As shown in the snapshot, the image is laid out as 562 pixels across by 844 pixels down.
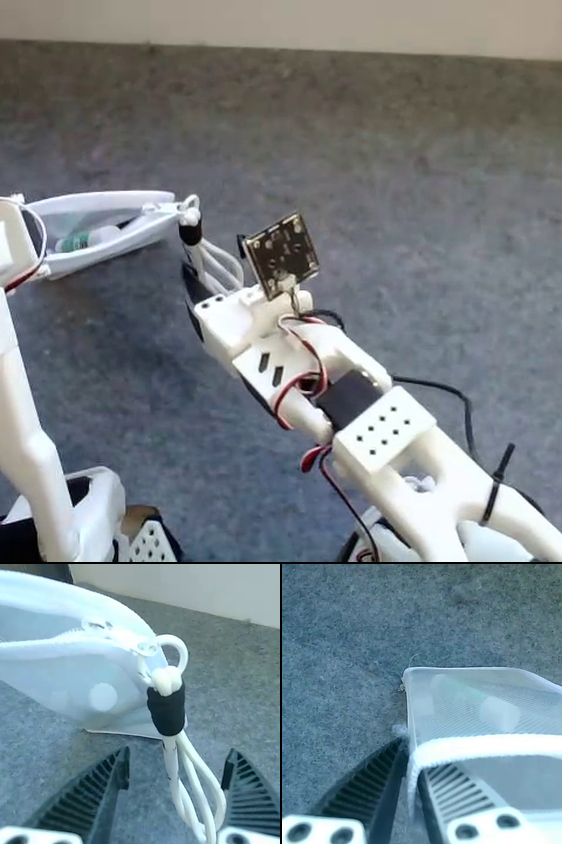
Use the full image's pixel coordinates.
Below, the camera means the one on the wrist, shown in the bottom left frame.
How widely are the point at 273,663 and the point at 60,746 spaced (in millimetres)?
294

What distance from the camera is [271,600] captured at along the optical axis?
0.397 meters

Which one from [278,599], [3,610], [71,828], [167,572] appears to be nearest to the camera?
[71,828]

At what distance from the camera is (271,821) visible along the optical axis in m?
0.078

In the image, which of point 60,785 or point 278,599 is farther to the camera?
point 278,599

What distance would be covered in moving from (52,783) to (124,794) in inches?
3.08

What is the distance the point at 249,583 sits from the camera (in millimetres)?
406

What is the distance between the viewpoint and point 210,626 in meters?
0.446

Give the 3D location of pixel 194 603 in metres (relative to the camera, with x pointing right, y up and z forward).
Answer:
(0.102, 0.188, 0.491)

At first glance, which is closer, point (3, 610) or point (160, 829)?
point (3, 610)

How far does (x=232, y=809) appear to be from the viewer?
0.085 metres

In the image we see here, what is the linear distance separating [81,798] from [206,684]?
0.277 meters

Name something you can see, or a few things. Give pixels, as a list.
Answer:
- black sleeve [167,710]

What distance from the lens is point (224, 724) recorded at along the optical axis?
291 millimetres

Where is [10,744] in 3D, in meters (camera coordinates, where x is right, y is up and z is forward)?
(-0.155, -0.048, 0.321)

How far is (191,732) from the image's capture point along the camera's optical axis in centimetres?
29.1

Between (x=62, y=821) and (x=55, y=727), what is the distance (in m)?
0.261

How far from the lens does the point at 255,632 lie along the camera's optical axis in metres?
0.412
